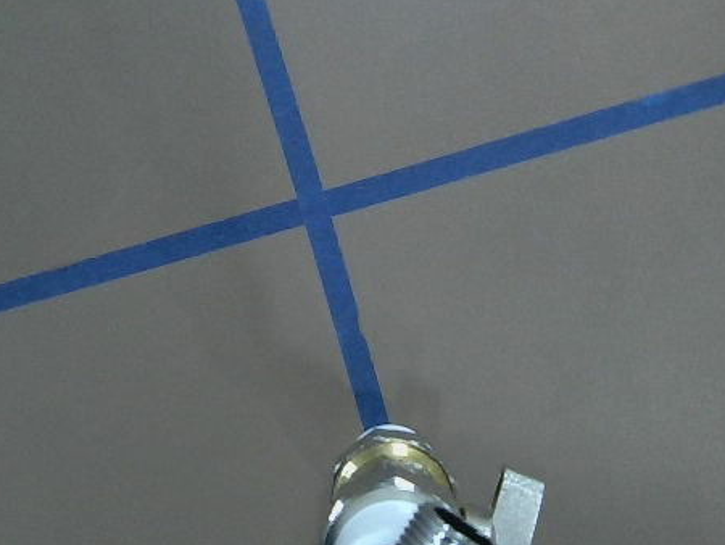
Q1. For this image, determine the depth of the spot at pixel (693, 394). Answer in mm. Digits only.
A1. 276

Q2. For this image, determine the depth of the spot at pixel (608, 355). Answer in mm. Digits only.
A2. 275

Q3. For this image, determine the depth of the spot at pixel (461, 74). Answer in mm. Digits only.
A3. 268

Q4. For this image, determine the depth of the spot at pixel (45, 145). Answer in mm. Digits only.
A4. 268

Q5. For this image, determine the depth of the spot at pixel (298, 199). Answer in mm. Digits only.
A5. 271

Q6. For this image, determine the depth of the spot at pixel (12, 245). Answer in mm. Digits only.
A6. 271

